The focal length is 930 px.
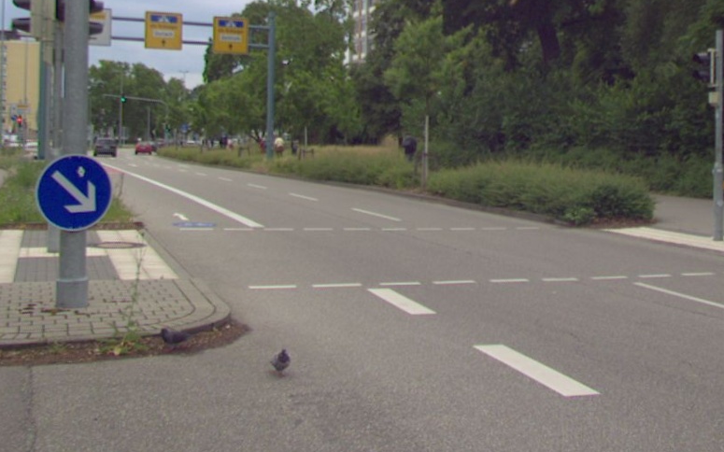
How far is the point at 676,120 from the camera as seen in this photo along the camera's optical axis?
25.9m

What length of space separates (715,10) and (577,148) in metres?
9.46

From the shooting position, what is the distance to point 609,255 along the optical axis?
1373 centimetres

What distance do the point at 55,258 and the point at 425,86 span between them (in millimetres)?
17434

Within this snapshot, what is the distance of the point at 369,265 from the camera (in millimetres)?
11936

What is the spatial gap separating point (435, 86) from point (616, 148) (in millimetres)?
6451

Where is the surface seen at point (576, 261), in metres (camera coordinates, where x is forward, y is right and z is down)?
(12.95, 3.02, 0.48)

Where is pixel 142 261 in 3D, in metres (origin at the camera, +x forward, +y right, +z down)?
(11.46, -2.57, 0.38)

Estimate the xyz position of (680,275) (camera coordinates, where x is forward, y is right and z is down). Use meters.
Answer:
(11.61, 4.03, 0.62)

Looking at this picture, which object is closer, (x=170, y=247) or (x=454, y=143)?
(x=170, y=247)

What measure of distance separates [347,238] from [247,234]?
63.3 inches

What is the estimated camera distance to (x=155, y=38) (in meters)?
45.0

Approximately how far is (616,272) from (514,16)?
28.6m

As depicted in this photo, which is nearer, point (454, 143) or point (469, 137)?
point (469, 137)

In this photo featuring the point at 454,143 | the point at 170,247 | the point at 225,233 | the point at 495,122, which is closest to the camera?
the point at 170,247

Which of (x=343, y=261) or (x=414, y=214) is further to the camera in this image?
(x=414, y=214)

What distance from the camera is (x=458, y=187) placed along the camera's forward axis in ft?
76.7

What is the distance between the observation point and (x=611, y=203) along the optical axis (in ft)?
60.0

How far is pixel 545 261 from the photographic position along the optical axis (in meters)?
12.7

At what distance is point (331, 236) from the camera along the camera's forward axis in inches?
602

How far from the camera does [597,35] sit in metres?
43.7

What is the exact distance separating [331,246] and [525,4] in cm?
2695

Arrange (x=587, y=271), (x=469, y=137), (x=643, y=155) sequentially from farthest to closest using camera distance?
(x=469, y=137), (x=643, y=155), (x=587, y=271)
